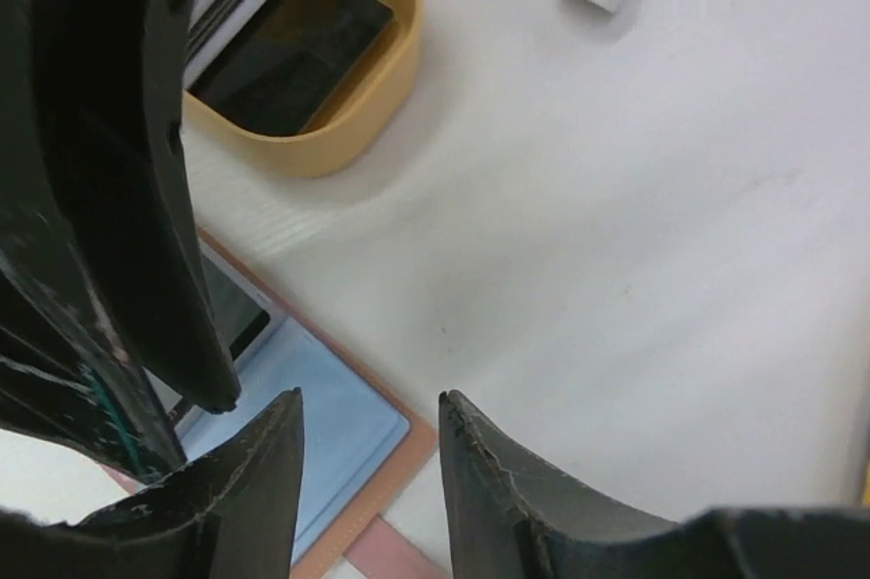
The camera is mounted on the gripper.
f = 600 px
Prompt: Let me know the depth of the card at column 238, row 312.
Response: 252 mm

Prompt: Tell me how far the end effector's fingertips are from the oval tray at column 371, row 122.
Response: 145 mm

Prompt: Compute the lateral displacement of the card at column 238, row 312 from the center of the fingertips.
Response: Left by 56 mm

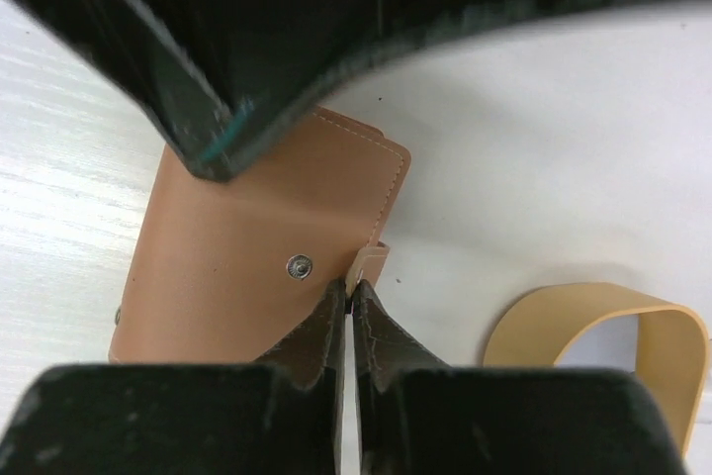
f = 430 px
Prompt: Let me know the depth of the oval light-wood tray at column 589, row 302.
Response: 182 mm

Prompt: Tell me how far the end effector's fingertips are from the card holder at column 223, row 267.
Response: 43 mm

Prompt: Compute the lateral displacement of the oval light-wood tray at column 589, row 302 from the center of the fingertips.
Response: Right by 102 mm

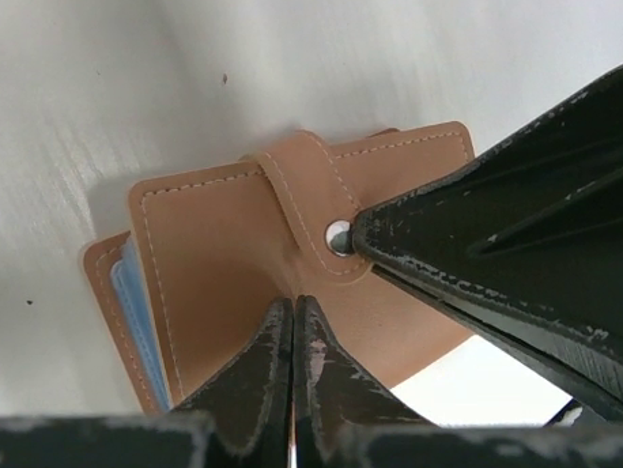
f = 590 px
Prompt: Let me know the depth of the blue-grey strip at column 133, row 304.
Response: 144 mm

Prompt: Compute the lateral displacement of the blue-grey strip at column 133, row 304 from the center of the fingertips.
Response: Left by 39 mm

